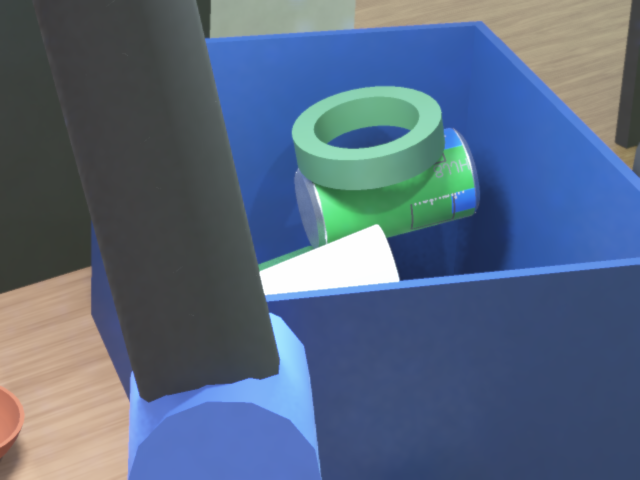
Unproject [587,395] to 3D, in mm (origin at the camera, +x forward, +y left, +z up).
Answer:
(1355, -164, -95)

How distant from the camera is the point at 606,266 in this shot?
1318 millimetres

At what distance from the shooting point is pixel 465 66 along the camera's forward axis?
1680 mm

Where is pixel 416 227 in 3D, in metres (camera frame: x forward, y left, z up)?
(1.595, -0.070, 0.009)

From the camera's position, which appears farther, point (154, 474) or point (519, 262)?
point (519, 262)

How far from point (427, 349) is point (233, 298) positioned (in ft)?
0.71

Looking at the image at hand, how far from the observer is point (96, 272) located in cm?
165.3

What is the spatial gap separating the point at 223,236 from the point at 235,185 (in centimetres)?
2.8

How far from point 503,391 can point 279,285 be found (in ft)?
0.52

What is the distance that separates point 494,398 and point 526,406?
2.3cm

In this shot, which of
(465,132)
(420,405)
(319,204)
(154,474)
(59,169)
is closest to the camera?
(154,474)

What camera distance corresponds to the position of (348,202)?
5.132 feet

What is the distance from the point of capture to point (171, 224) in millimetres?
1090

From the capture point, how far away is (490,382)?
1.33m

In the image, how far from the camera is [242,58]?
1.62 meters

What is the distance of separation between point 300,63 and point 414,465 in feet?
1.33

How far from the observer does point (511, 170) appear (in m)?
1.62

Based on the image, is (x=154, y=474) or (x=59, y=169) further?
(x=59, y=169)

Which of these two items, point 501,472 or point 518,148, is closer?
point 501,472

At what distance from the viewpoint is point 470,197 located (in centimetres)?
158.7

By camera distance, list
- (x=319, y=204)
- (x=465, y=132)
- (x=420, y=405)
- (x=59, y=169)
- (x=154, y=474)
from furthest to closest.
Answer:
(x=59, y=169), (x=465, y=132), (x=319, y=204), (x=420, y=405), (x=154, y=474)

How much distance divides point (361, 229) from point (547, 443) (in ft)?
0.90

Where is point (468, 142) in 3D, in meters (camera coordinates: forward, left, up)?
(1.703, -0.114, 0.075)
